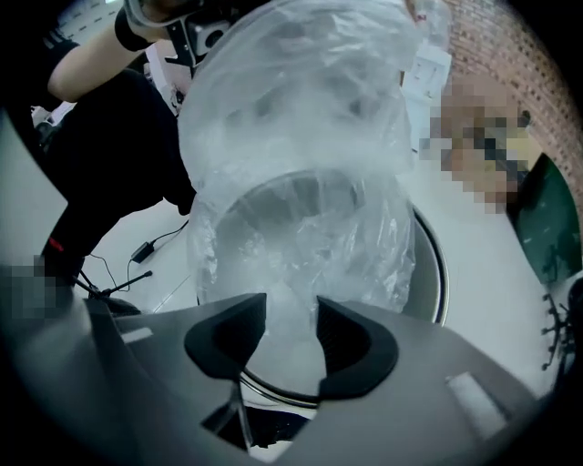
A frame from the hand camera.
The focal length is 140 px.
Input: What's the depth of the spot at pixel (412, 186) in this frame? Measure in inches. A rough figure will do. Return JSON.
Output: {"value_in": 23}
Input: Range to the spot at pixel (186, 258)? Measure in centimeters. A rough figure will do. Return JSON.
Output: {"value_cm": 45}
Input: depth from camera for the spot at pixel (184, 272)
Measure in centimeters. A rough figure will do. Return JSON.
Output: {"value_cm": 42}
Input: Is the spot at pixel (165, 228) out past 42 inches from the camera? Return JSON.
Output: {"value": false}
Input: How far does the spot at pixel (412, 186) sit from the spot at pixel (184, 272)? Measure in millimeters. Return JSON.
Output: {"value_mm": 1133}
